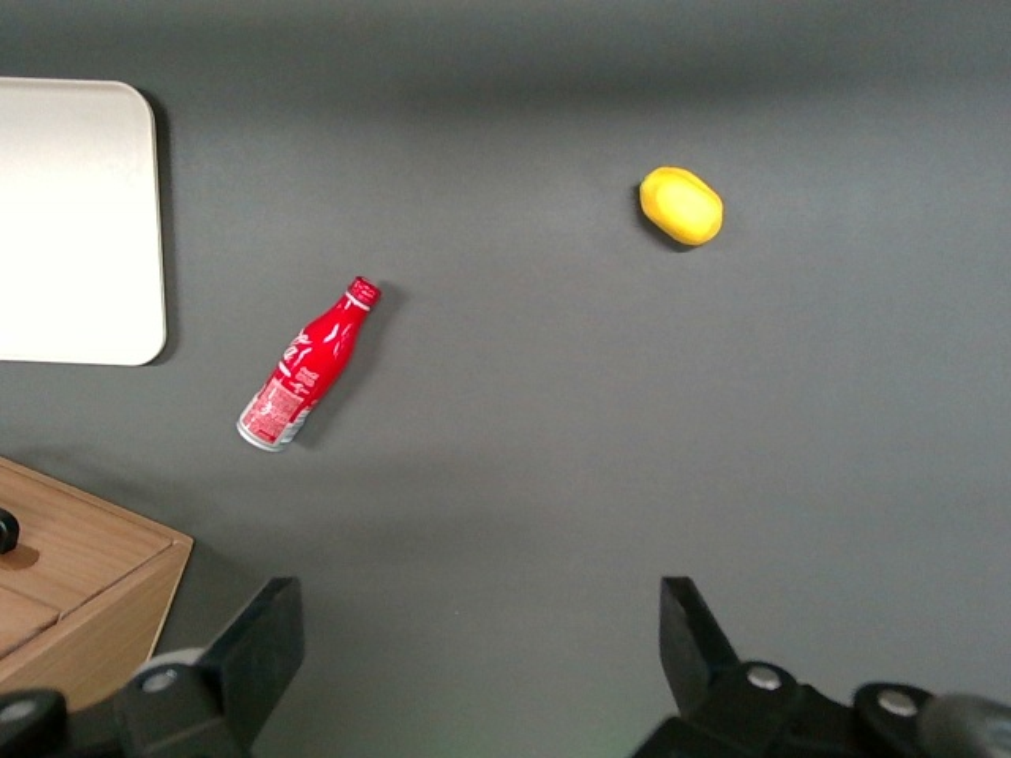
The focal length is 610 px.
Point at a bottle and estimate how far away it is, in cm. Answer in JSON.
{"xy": [318, 354], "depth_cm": 55.9}
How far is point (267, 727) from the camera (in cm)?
67.4
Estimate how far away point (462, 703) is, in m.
0.664
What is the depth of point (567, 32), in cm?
55.6
